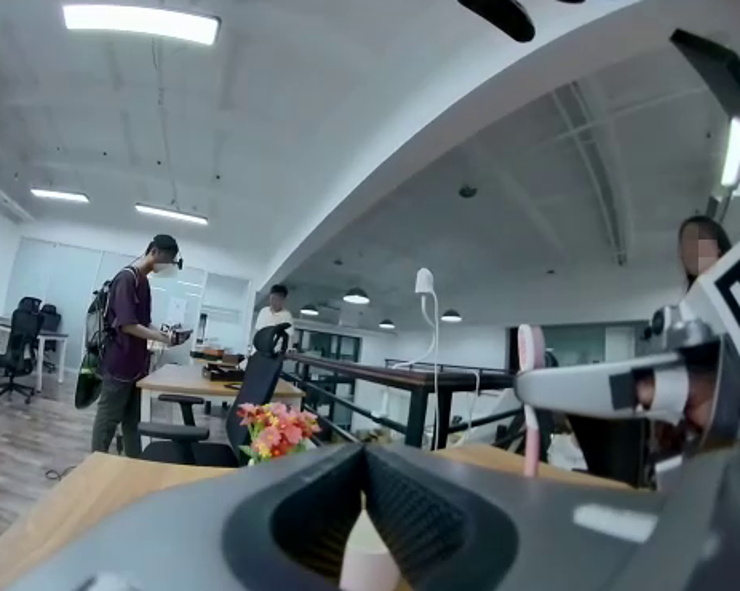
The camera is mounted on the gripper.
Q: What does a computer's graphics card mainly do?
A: It processes and produces the images shown on the screen.
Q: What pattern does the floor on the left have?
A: Wood-grain planks
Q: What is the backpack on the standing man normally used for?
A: Carrying belongings
Q: Please report the distance between the lens and point (x=457, y=222). Roughly is fine. Answer in a sentence.
A: Along the camera's viewing axis, point (x=457, y=222) is 389 centimetres out.
Q: How much greater is the camera distance to point (x=376, y=257) than to the point seen at (x=531, y=449)? Roughly is fine. Answer in a sentence.
A: From the camera, point (x=376, y=257) is more distant than the point seen at (x=531, y=449) by 513 centimetres.
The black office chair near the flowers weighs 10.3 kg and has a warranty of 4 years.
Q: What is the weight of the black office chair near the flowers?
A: 10.3 kg
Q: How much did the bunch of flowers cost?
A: Can't tell from the photo
